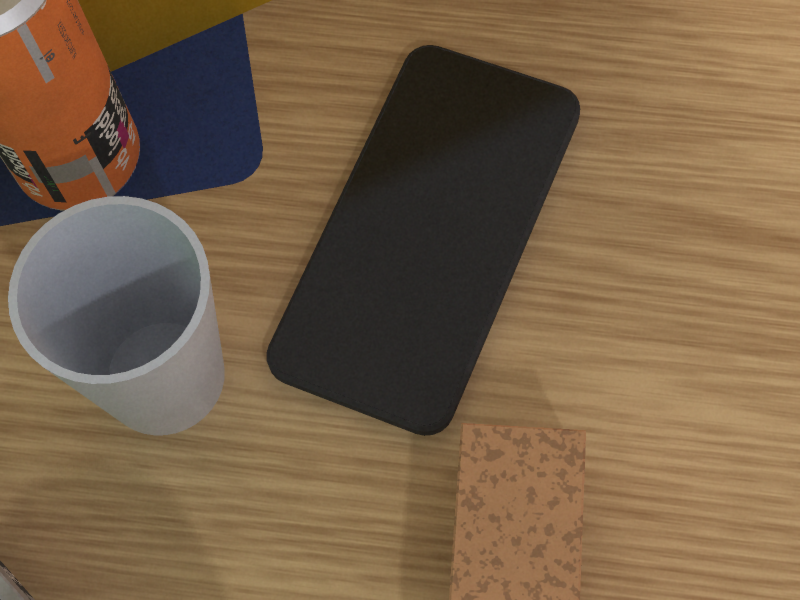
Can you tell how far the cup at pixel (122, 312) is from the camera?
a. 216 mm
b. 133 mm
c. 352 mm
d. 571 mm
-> d
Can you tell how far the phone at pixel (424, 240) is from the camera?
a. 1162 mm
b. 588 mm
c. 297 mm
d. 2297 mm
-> b
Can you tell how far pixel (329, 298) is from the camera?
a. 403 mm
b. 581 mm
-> b
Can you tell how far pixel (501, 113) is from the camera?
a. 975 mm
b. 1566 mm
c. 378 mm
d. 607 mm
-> d
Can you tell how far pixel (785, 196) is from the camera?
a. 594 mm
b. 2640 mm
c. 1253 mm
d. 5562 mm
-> a
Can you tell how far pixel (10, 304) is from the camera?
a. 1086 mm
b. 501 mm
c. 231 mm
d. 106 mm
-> b
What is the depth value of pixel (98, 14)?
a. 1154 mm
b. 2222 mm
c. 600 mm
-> c
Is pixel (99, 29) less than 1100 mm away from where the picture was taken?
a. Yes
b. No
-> a
